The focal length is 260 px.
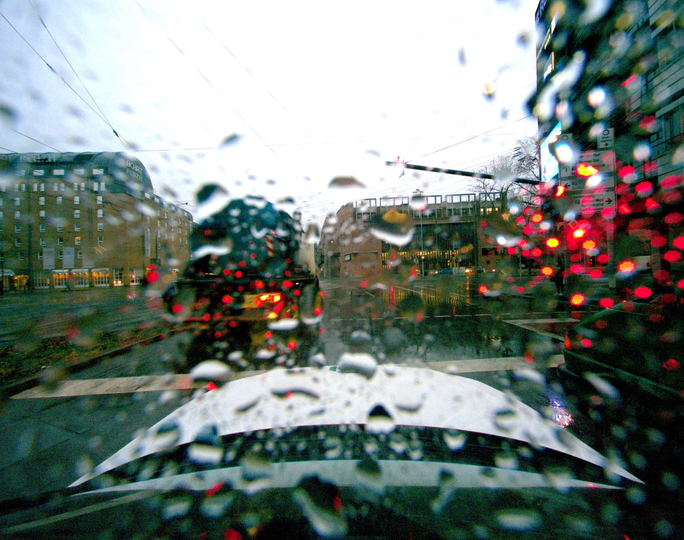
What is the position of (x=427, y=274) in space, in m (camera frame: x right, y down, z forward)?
(13.13, 1.02, 41.72)

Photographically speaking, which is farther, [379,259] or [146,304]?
[379,259]

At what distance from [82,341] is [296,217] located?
5937 millimetres

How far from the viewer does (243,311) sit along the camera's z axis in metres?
5.42

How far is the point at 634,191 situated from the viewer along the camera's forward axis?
36.2ft

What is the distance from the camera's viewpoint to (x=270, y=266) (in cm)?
635

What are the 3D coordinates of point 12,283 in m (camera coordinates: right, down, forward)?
(-4.77, 0.21, 3.65)

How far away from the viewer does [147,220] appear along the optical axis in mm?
60751

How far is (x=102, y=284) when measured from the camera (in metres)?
52.6

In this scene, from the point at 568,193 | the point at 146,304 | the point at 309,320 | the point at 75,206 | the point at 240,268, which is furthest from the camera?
the point at 75,206

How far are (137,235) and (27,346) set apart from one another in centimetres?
6415

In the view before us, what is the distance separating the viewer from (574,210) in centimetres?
1199

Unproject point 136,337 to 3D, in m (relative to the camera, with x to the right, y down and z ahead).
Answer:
(-4.82, 1.57, 5.87)

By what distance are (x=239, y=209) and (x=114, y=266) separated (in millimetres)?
64980

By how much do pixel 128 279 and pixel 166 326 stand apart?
63.6 m

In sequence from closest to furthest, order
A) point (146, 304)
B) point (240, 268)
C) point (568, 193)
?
1. point (146, 304)
2. point (240, 268)
3. point (568, 193)

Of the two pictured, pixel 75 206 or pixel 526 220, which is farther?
pixel 75 206

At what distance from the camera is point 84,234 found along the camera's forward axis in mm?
52346

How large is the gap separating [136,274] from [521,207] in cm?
7057

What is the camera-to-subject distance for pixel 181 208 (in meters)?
5.84

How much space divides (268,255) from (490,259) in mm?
69280

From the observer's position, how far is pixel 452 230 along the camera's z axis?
6260 cm

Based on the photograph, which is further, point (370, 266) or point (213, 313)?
point (370, 266)
